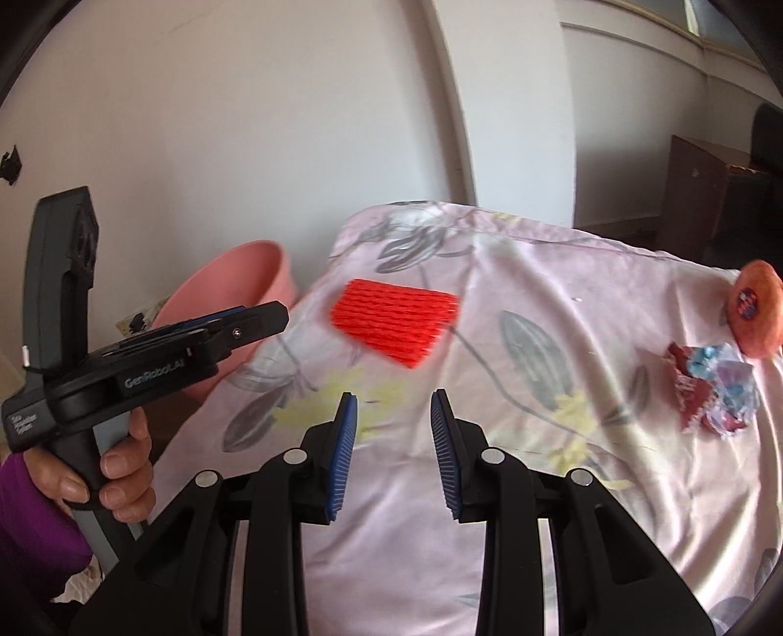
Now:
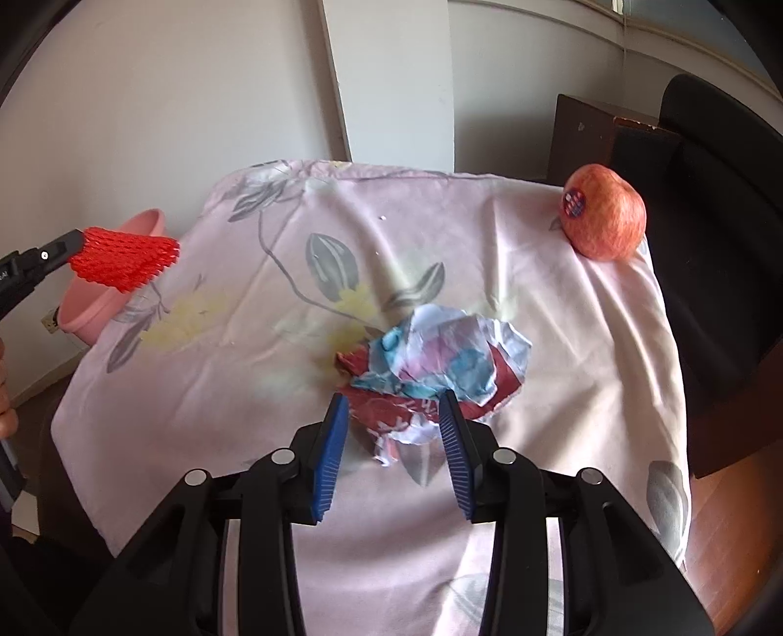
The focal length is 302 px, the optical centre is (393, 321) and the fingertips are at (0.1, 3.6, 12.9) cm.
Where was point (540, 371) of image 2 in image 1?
[716, 482]
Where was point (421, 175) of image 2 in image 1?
[604, 247]
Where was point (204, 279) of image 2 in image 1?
[363, 352]
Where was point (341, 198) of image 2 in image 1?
[529, 267]
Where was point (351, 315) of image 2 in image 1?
[573, 429]
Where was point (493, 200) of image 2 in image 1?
[675, 287]
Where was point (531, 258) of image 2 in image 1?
[713, 361]
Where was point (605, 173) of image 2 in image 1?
[773, 276]
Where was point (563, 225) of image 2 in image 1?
[731, 321]
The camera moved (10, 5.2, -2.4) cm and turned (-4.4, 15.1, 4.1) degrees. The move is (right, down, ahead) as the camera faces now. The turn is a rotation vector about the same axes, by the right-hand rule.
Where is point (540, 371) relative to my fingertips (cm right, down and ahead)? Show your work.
Same point in image 1: (716, 482)
Lens distortion: too large to triangulate
Depth ≈ 16.7 cm
Right of the camera ≈ 9.0 cm
Down from the camera ≈ 3.0 cm
Offset = (right, down, depth) − fingertips = (9.0, 3.0, 16.7) − (0.1, 3.6, 12.9) = (8.9, -0.6, 3.8) cm
Between the fingers? no
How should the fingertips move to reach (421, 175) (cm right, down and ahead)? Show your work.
Same point in image 1: (604, 247)
Lens distortion: too large to triangulate
Depth ≈ 29.3 cm
Right of the camera ≈ 3.0 cm
Down from the camera ≈ -15.5 cm
Offset = (right, down, depth) − fingertips = (3.0, -15.5, 29.3) − (0.1, 3.6, 12.9) = (2.9, -19.1, 16.4) cm
Between the fingers? no
